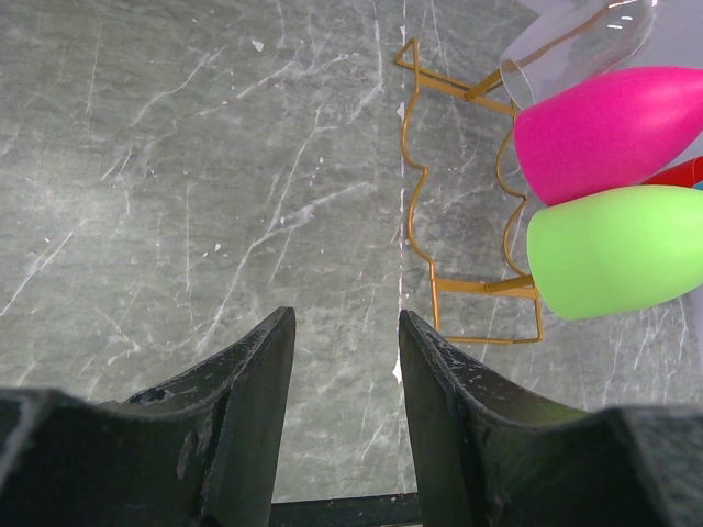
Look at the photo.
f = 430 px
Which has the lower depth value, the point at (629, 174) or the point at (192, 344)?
The point at (629, 174)
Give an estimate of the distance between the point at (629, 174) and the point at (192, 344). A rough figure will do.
34 centimetres
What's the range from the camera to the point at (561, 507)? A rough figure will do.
5 centimetres
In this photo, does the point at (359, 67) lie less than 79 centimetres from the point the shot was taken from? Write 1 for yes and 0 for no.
1
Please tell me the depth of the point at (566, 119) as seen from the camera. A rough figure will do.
28 centimetres
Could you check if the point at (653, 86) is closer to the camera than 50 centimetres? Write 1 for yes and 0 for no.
1
